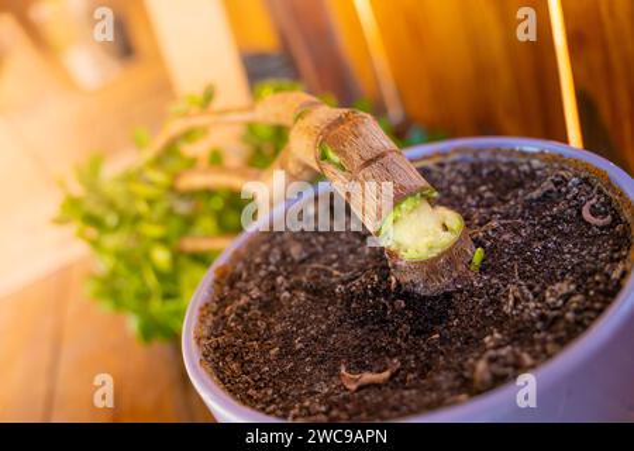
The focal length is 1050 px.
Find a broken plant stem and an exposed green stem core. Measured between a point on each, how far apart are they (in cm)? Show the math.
Broken plant stem: pixel (367, 168), depth ≈ 37.2 cm
Exposed green stem core: pixel (420, 229), depth ≈ 38.1 cm
Gap in the image plane ≈ 2.9 cm
Depth gap = 38.1 - 37.2 = 0.9 cm
Distance = sqrt(gap in the image plane^2 + depth gap^2) = sqrt(2.9^2 + 0.9^2) = 3.0 cm
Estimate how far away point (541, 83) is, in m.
0.55
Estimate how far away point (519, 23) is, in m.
0.54
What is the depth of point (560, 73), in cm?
52.5
